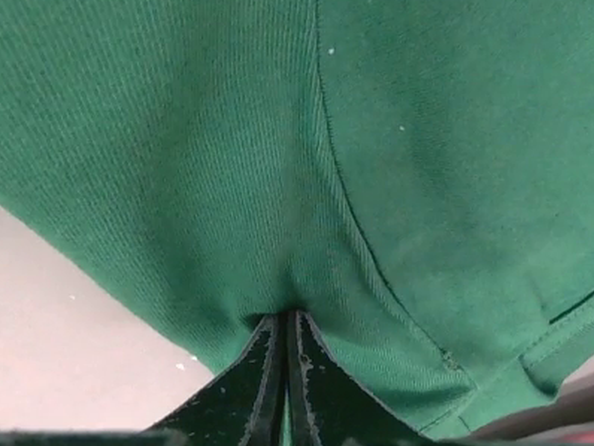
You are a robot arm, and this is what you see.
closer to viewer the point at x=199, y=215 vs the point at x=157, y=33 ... The point at x=157, y=33.
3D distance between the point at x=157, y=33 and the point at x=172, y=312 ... 64 mm.
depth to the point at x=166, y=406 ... 166 mm.
